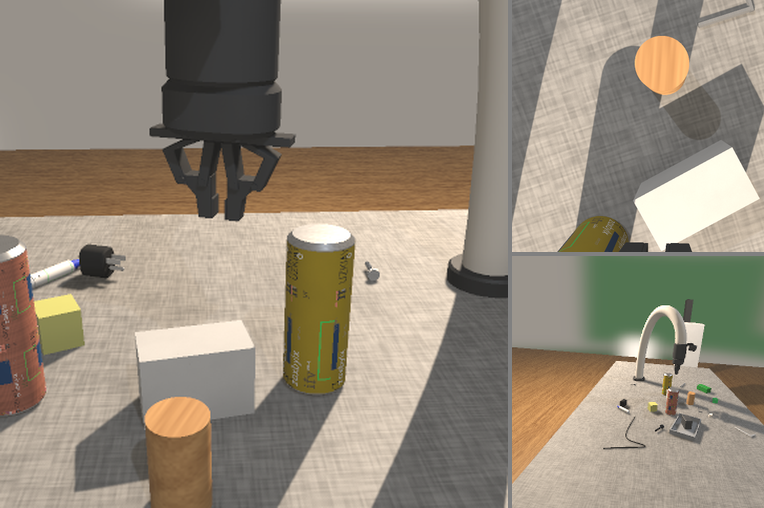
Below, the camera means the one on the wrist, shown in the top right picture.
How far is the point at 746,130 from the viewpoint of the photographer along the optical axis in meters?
0.29

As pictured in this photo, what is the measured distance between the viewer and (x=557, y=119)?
31.3 cm

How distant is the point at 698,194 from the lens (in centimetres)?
24.3

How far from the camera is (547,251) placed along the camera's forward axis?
32.1cm

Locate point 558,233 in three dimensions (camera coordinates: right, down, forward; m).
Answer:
(-0.074, 0.103, 0.319)

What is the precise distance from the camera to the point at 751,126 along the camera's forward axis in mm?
293

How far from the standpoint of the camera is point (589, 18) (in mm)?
305

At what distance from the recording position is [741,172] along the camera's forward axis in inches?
9.37

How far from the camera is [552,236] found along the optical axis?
0.32 meters

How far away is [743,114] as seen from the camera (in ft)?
0.96

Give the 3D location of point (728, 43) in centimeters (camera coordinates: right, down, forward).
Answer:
(8.4, -7.6, 29.1)

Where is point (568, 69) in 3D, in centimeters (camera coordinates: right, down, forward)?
(-6.3, -5.2, 31.0)
